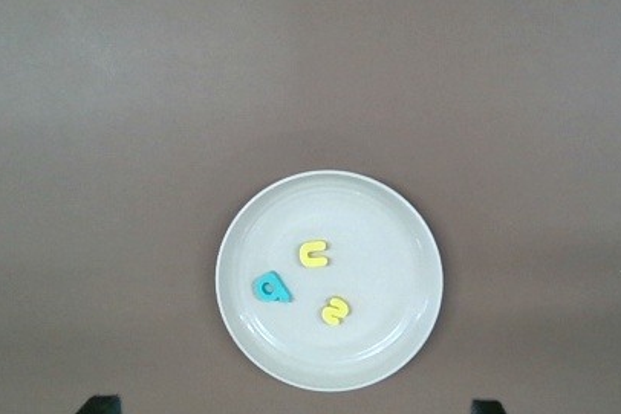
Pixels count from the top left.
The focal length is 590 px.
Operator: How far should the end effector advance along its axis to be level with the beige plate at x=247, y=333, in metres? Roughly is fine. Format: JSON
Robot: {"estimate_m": 0.37}
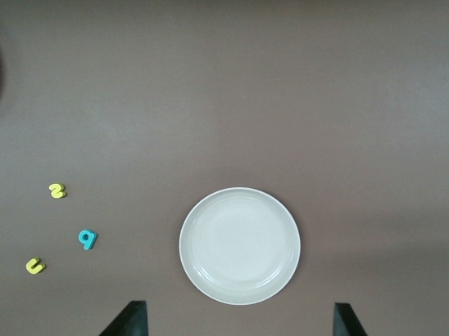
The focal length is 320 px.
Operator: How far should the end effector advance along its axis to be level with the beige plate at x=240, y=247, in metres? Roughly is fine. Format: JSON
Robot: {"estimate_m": 0.37}
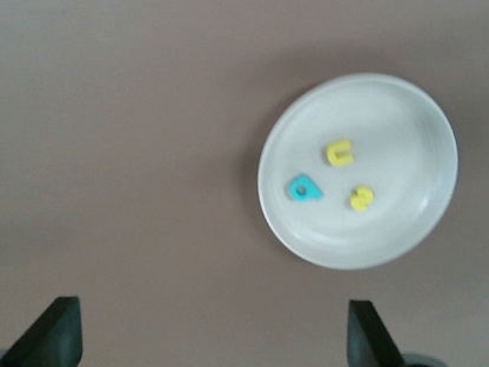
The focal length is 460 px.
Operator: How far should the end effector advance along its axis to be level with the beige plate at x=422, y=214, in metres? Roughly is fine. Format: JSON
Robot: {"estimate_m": 0.30}
